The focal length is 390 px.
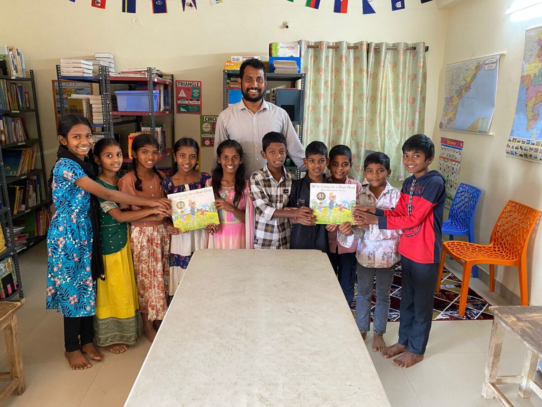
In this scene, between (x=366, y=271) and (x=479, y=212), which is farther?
(x=479, y=212)

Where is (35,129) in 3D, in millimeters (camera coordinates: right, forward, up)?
(-2630, 4340, 825)

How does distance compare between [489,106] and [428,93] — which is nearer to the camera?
[489,106]

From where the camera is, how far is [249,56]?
396 cm

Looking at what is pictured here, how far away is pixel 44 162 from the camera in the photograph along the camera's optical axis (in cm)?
439

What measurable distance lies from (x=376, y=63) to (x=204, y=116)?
6.39 ft

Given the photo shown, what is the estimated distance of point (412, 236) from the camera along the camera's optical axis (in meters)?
2.11

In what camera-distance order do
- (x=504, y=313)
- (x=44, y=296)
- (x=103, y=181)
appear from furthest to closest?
(x=44, y=296)
(x=103, y=181)
(x=504, y=313)

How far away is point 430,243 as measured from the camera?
2057mm

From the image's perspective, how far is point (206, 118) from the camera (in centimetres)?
432

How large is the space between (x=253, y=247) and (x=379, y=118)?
260 cm

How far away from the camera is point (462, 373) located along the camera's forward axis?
89.0 inches

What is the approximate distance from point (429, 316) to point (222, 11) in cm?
352

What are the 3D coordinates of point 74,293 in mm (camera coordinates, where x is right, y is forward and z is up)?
(-1084, 2143, -494)

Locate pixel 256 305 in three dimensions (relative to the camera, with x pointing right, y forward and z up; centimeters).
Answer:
(-5, 144, -37)

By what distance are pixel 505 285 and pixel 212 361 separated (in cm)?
294

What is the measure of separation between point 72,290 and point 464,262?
2618mm

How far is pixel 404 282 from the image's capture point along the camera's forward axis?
2.23 m

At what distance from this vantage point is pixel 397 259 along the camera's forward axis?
228 cm

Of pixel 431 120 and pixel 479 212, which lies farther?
pixel 431 120

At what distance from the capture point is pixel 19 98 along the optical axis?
13.1ft

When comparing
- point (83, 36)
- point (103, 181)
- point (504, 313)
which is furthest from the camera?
point (83, 36)

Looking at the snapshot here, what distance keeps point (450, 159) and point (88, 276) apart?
3.57 meters
